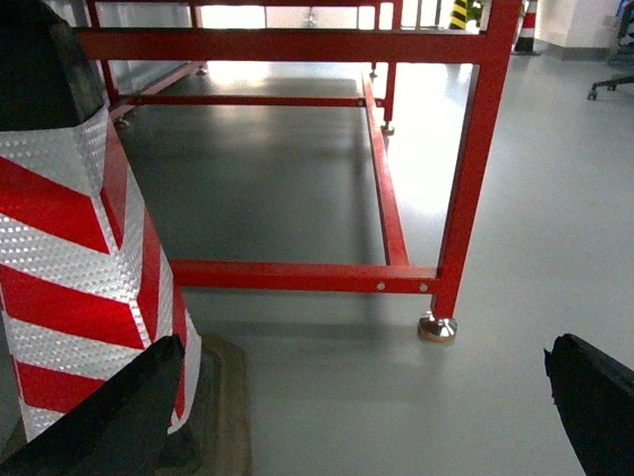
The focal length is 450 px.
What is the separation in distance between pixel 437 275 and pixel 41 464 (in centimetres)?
83.4

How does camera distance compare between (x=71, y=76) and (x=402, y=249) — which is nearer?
(x=71, y=76)

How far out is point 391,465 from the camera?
0.678m

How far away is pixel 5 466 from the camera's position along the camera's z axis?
0.206 feet

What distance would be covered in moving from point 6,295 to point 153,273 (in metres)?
0.163

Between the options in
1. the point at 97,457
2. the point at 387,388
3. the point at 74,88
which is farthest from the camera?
the point at 387,388

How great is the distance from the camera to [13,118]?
43.0cm

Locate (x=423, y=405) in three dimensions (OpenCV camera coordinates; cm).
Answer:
(18.3, 28.7, 77.2)

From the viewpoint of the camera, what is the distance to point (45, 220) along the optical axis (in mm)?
469

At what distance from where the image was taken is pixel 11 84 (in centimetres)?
42.0

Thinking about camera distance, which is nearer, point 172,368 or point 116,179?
point 172,368

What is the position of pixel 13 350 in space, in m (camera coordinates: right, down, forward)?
(-0.352, 0.131, 0.526)

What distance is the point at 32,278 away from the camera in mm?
491

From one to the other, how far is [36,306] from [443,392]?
64.0cm

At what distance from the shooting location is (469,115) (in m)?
0.699

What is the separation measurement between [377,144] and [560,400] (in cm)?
145.1

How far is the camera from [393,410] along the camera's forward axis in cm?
76.3

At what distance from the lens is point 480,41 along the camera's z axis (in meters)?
0.607

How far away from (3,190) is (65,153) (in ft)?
0.237

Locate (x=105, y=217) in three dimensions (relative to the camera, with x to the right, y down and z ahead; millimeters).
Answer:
(-224, -22, 486)

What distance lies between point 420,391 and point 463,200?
343mm

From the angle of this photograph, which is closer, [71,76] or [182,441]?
[71,76]

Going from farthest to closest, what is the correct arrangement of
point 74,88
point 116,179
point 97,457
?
point 116,179 → point 74,88 → point 97,457
